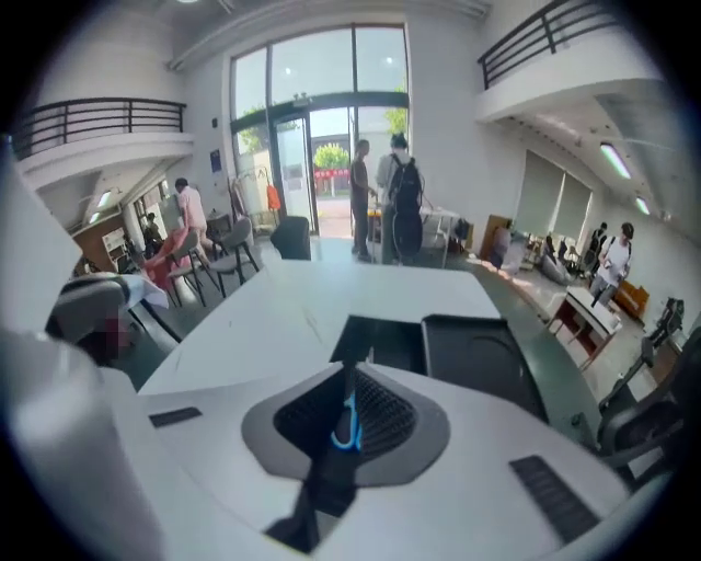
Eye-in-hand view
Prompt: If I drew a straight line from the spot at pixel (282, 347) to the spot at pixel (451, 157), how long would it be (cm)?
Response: 336.4 centimetres

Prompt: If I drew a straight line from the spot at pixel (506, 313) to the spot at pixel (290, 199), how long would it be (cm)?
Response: 394.6 centimetres

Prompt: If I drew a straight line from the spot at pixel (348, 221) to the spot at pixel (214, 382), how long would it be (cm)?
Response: 330.1 centimetres

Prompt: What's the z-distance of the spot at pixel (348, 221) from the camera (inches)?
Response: 126.2 inches

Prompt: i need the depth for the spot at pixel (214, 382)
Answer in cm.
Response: 21.7 centimetres

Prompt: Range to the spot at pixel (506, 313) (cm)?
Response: 149.6 centimetres

